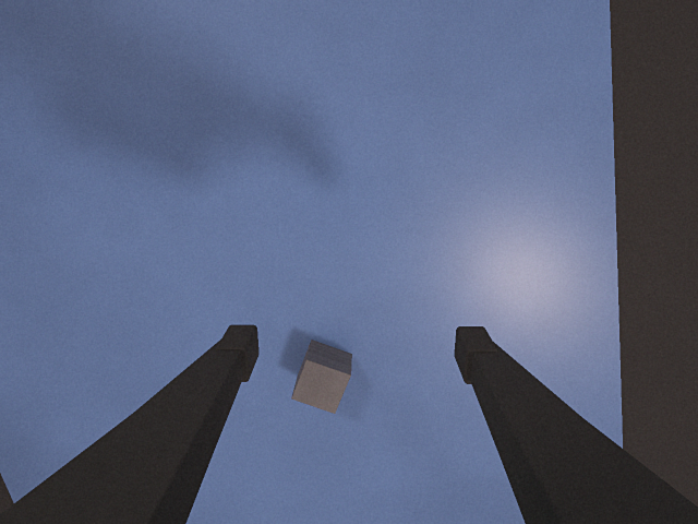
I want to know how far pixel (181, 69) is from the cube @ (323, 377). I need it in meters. about 0.179 meters
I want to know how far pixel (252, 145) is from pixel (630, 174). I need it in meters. about 0.203 meters
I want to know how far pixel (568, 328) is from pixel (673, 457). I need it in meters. about 0.117 meters
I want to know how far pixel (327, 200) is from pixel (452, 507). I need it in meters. about 0.219 meters
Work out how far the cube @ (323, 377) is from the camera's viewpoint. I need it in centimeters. about 25.6 centimeters
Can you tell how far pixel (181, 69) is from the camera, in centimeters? about 24.0 centimeters
